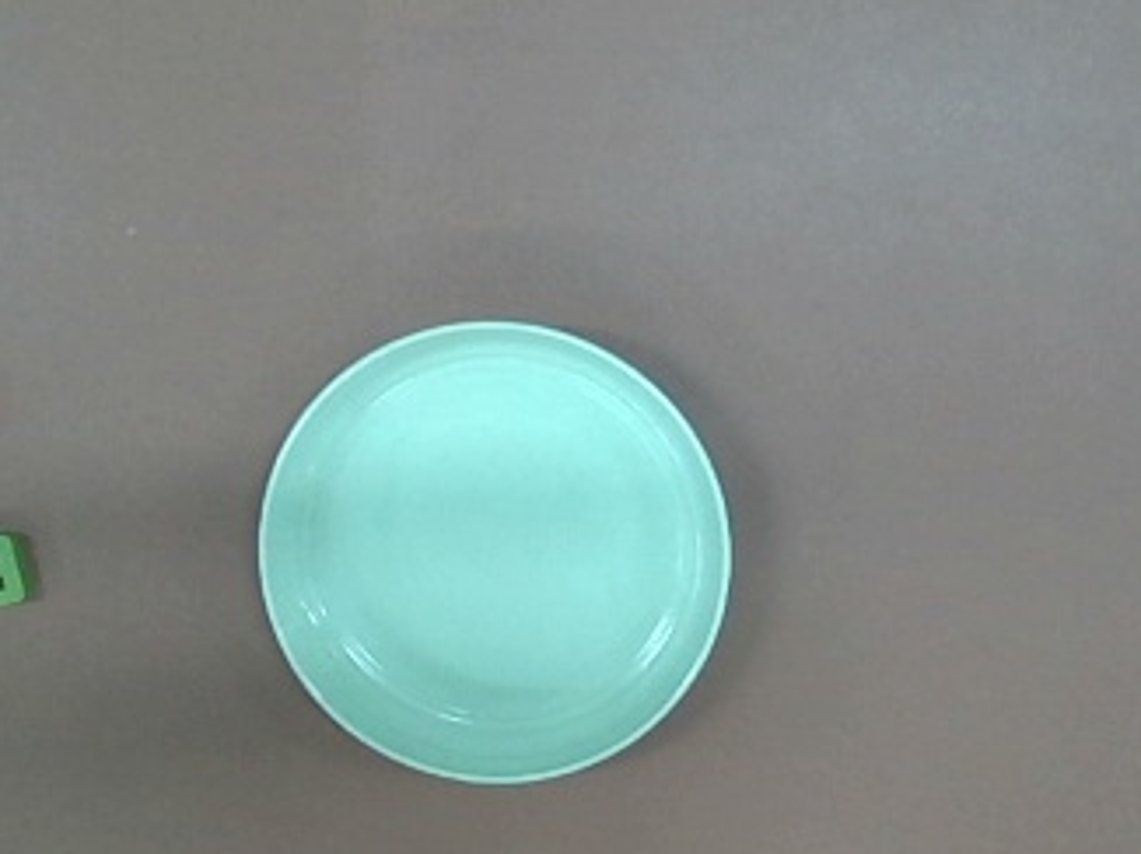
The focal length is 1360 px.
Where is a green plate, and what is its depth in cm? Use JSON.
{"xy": [495, 537], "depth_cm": 59.0}
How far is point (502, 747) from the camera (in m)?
0.593
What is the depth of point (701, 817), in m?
0.613
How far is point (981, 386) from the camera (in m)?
0.582
